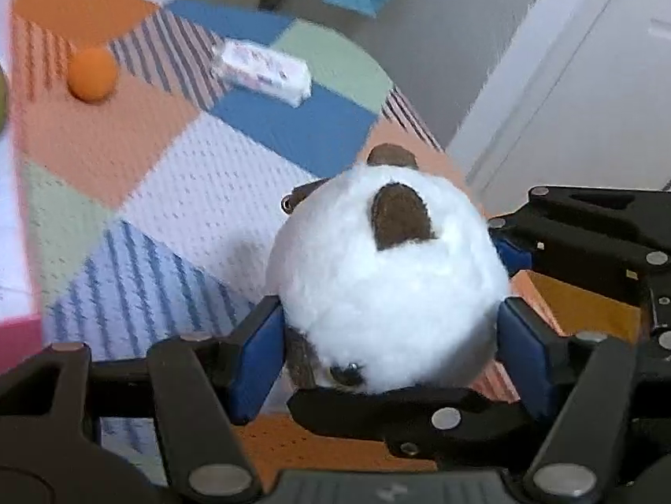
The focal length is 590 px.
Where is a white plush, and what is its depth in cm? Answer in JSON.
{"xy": [410, 313], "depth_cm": 14.5}
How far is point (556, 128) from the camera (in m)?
1.02
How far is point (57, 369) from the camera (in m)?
0.08
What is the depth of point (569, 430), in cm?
7.1
